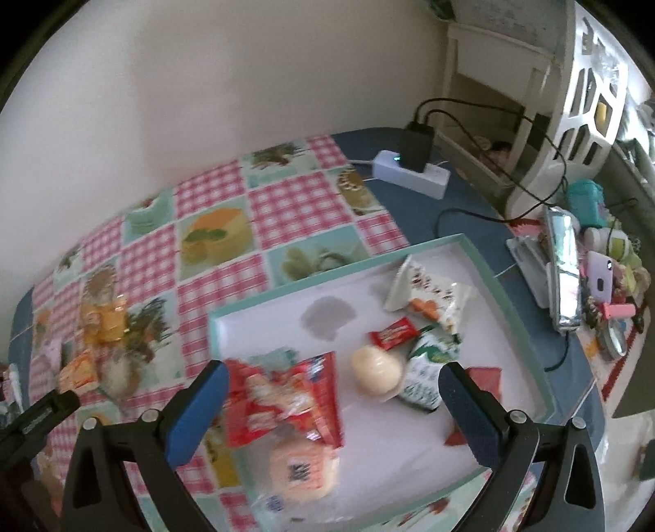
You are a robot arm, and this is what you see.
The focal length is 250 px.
Is the distance from the camera to the pale round cake @ (x=375, y=370) greater than the distance to the black charger @ (x=416, y=149)? (Y/N)
Answer:
N
Does the teal-rimmed white tray @ (x=409, y=434) or the white power strip @ (x=414, y=173) sit farther from the camera?
Answer:
The white power strip, it's more distant.
How far into the scene is the green-white packet @ (x=426, y=377), counting from the camera (cm)? Round it.
Answer:
I'd estimate 19 cm.
Say how far the black charger @ (x=416, y=149) is from the white packet @ (x=430, y=296). Give it in cm. Round it.
Answer:
Approximately 21 cm.
which one closer to camera, the red packet @ (x=283, y=397) or the spot at pixel (x=381, y=95)?
Answer:
The nearer one is the red packet @ (x=283, y=397).
How far away from the viewer does the small red candy @ (x=393, y=334) sit (cm)? Round it.
Answer:
Estimated at 22 cm.
What's the depth of the spot at pixel (x=319, y=405) in this frame (cm)? Round it.
Answer:
Roughly 16 cm from the viewpoint.
Please report the distance between the lens and the white packet @ (x=430, y=296). Give it in cm. Round it.
Answer:
The white packet @ (x=430, y=296) sits about 24 cm away.
